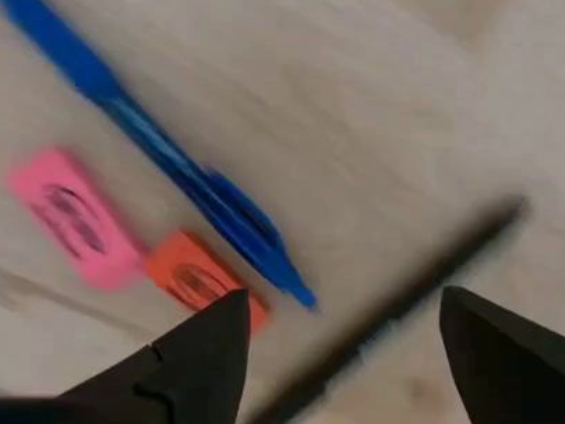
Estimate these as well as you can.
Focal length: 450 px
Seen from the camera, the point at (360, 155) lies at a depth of 15.4 centimeters.
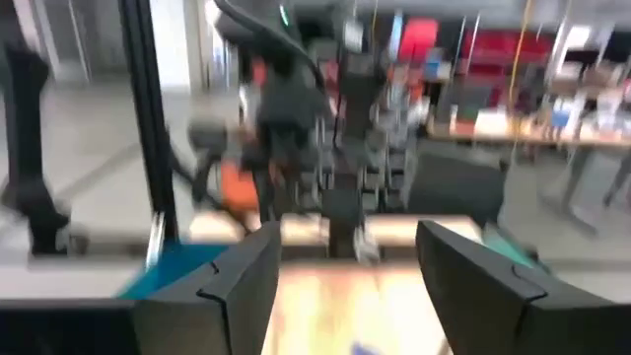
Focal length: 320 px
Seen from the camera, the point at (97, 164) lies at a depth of 313.3 centimeters.
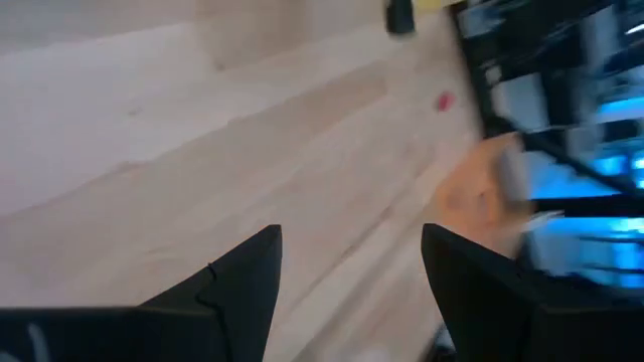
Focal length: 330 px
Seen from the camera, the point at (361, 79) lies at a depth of 42.9 centimeters.
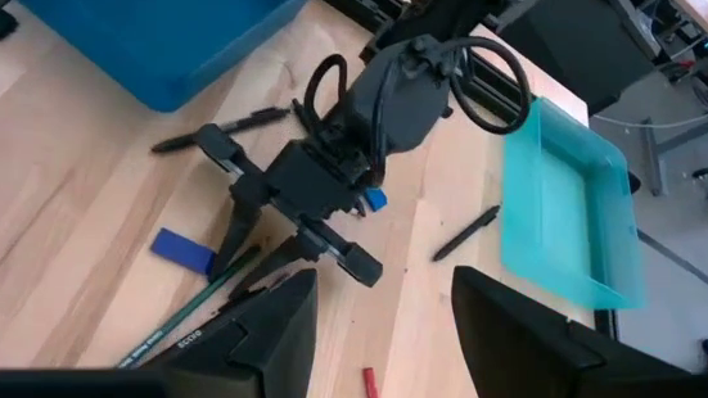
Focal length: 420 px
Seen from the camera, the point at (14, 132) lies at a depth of 30.3 centimeters.
